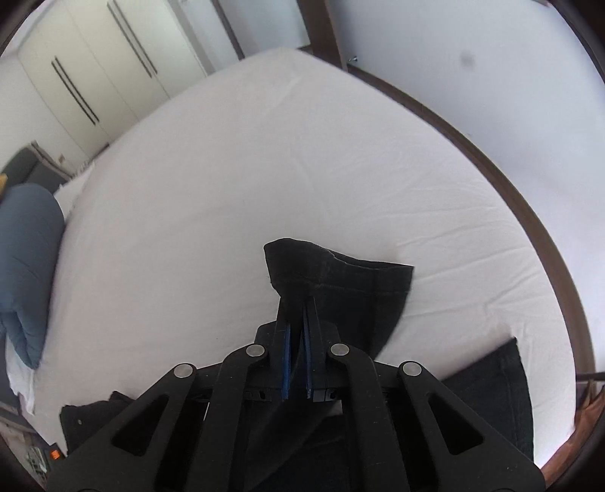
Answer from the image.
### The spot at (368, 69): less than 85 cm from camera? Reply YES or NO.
NO

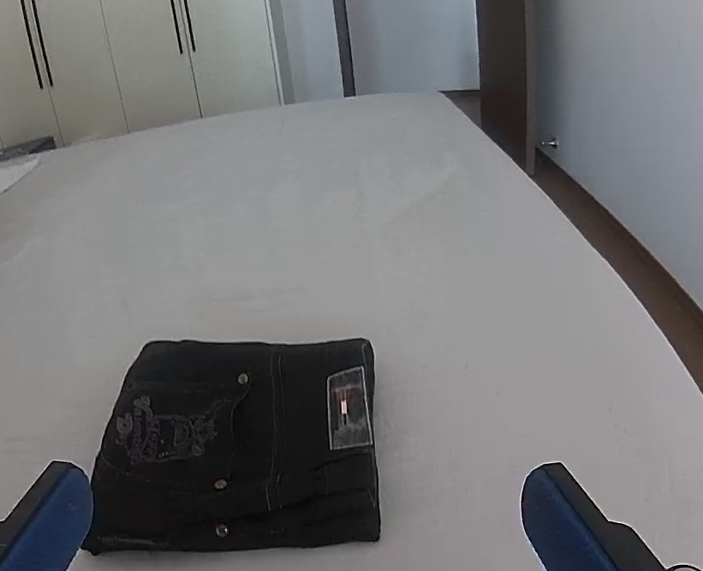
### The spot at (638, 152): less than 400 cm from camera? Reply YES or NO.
YES

